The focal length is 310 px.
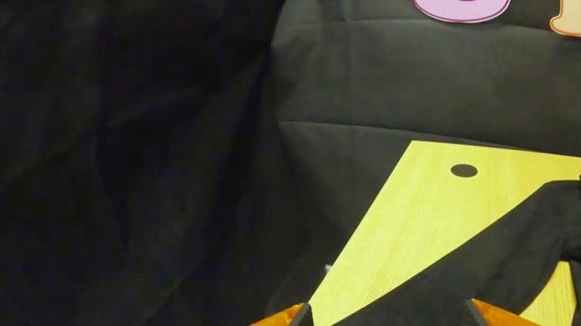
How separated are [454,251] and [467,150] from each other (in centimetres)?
35.2

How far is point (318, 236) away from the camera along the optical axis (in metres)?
1.081

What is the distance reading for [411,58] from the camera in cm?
69.7

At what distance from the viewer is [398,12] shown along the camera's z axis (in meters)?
0.673

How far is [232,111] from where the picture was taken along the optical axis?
2.476 ft

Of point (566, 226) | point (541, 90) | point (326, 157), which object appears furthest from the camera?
point (326, 157)

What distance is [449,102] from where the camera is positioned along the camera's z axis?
67.3 centimetres

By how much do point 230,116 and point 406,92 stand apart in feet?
1.527

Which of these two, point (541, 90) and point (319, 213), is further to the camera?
point (319, 213)

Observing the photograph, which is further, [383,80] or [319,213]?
[319,213]

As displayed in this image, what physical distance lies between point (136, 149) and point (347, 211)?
69.0 centimetres

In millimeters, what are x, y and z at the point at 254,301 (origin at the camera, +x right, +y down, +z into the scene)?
(-139, 467, 825)

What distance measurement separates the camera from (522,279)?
227 millimetres

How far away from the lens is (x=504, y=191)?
1.286 feet

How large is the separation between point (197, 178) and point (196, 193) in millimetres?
38

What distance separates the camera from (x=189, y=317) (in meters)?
0.600

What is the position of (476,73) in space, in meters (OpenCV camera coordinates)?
(0.438, -0.265, 0.604)

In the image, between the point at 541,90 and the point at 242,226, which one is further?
the point at 242,226

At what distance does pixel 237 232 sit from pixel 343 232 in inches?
15.87

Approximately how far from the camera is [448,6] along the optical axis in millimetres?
587

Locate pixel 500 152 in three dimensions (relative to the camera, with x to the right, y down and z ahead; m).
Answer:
(0.440, -0.031, 0.524)

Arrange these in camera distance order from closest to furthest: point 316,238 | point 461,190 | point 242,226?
point 461,190
point 242,226
point 316,238

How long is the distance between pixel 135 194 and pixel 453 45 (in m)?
0.805
